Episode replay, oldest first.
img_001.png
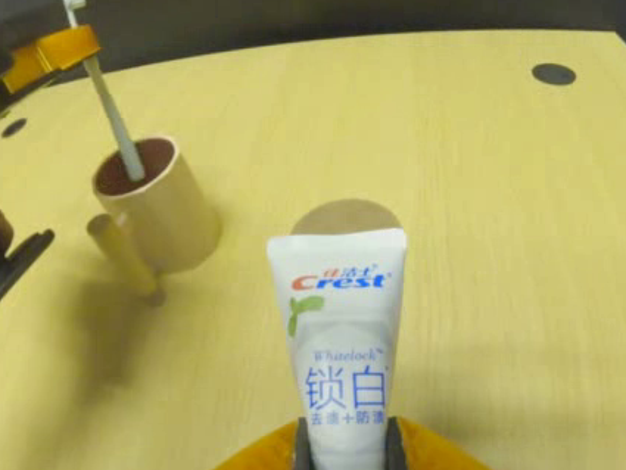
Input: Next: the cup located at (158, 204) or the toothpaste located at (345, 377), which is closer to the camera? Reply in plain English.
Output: The toothpaste is closer to the camera.
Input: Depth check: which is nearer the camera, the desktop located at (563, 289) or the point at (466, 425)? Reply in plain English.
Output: The point at (466, 425) is nearer the lens.
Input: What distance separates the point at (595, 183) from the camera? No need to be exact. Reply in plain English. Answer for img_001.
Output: Depth: 14 inches.
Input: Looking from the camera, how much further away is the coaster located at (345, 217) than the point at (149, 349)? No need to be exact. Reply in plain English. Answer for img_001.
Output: The coaster located at (345, 217) is 2 inches farther back.
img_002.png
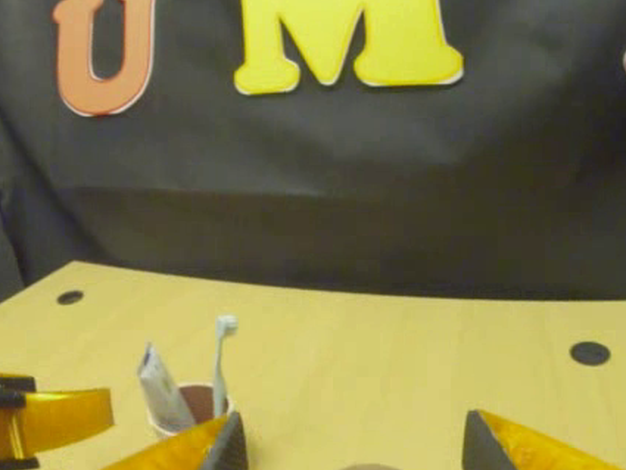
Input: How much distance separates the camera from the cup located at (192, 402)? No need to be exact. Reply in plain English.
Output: About 14 inches.
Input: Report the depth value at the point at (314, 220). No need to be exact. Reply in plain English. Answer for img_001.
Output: Approximately 15 inches.
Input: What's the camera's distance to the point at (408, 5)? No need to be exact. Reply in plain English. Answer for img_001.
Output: I'd estimate 23 inches.
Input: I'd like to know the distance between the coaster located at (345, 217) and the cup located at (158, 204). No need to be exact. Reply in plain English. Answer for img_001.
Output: That's roughly 6 inches.
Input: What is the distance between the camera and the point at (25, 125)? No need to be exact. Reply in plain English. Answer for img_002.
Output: Somewhere near 36 inches.
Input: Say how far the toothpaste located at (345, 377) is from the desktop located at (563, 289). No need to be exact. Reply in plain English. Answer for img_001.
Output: roughly 9 inches
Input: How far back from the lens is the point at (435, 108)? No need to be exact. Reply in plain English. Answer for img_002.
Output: About 23 inches.
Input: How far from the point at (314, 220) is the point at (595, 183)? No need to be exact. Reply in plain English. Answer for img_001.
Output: Around 9 inches, point to point.
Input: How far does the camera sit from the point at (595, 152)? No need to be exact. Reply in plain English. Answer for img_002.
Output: Approximately 21 inches.
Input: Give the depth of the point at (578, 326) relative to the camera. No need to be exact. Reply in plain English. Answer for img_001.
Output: That's 10 inches.
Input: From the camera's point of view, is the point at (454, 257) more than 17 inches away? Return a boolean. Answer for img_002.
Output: true
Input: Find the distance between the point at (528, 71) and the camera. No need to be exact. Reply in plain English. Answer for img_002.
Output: Roughly 20 inches.
